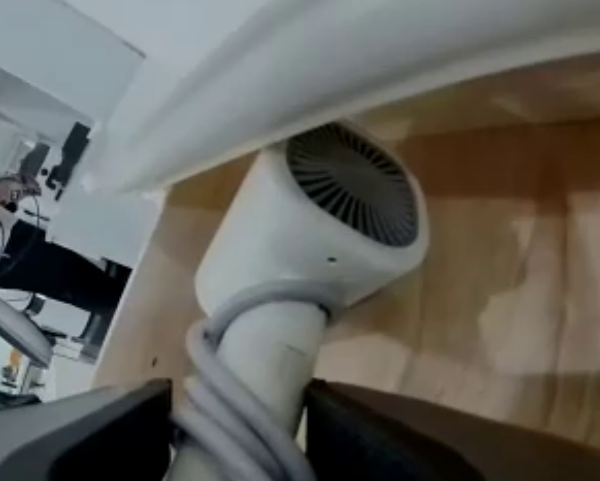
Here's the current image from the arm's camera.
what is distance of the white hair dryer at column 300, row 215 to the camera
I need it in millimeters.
From the lens, the white hair dryer at column 300, row 215 is about 85 mm away.

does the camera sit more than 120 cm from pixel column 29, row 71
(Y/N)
N

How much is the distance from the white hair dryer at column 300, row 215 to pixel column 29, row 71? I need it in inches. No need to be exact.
Taking depth into account, the white hair dryer at column 300, row 215 and pixel column 29, row 71 are 36 in apart.

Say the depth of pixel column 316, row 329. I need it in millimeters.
Pixel column 316, row 329 has a depth from the camera of 98 mm.

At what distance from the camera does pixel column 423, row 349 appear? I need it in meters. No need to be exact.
Measured from the camera, pixel column 423, row 349 is 0.14 m away.

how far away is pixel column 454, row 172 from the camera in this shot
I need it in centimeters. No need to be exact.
From where the picture was taken, pixel column 454, row 172 is about 16 cm away.

